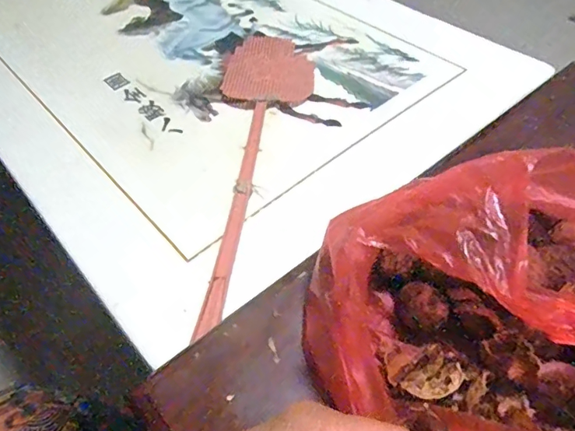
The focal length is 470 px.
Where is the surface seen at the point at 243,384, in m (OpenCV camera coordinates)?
(-0.030, 0.113, 0.309)

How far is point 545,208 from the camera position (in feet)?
0.738

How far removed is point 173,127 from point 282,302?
0.324 m

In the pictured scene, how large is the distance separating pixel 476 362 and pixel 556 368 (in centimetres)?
4.3

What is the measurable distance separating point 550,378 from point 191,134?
0.440 m

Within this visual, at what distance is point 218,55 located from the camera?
690mm

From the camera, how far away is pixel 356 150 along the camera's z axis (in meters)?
0.551

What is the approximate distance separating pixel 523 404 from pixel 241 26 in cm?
64.6

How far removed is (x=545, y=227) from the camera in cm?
22.0

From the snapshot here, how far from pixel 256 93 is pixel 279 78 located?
4.3 centimetres

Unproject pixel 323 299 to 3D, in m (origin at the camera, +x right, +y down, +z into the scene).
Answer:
(0.024, 0.057, 0.321)

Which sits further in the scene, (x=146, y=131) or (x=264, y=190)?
(x=146, y=131)

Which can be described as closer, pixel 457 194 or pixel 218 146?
pixel 457 194

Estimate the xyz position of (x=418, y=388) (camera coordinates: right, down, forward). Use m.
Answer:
(0.081, 0.108, 0.298)

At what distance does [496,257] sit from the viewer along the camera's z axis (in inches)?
8.70

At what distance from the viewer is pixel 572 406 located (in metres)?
0.273

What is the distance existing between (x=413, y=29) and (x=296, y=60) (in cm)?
40.2

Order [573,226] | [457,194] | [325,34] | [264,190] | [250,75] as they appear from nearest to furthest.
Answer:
[573,226]
[457,194]
[264,190]
[250,75]
[325,34]

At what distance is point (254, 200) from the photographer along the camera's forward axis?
0.499m

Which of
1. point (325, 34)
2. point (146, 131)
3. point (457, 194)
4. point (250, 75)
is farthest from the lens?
point (325, 34)

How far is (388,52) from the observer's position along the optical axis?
2.245ft

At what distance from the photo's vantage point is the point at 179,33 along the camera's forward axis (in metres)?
0.732

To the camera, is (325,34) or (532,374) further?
(325,34)
